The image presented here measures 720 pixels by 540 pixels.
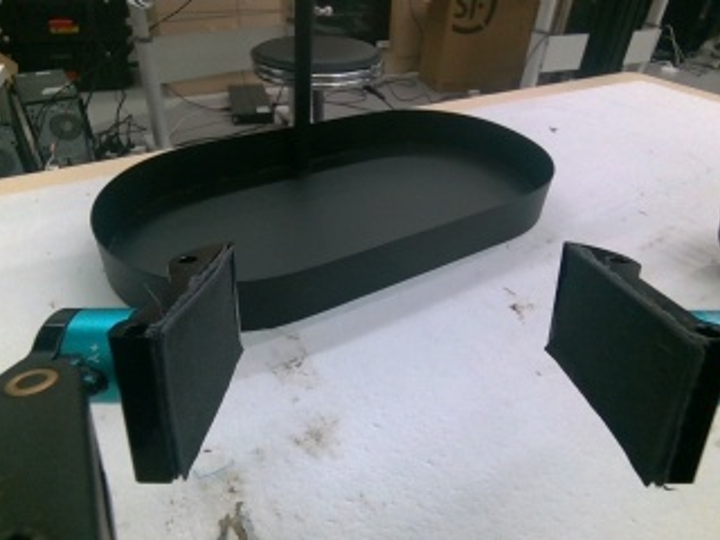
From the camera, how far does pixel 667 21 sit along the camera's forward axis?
3348mm

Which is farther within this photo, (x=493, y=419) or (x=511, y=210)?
(x=511, y=210)

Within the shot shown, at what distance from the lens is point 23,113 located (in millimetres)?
1301

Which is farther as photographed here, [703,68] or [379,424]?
[703,68]

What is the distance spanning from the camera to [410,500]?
17.0 cm

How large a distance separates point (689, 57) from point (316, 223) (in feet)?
13.744

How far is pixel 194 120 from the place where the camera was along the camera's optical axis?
2128 millimetres

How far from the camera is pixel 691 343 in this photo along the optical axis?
0.230 feet

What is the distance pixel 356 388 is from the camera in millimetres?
208

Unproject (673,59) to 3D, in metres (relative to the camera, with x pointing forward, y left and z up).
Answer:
(3.374, -2.166, 1.454)

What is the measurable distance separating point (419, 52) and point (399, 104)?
58.5cm

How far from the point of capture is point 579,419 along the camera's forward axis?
0.659ft

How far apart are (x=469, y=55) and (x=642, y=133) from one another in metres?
2.320

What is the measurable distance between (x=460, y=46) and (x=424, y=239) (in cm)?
257.4

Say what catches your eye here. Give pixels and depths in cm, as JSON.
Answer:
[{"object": "tray", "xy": [327, 212], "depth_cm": 31.9}]

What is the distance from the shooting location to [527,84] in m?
2.207

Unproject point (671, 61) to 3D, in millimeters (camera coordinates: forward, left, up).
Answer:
(3385, -2157, 1443)

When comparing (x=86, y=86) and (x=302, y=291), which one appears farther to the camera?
(x=86, y=86)
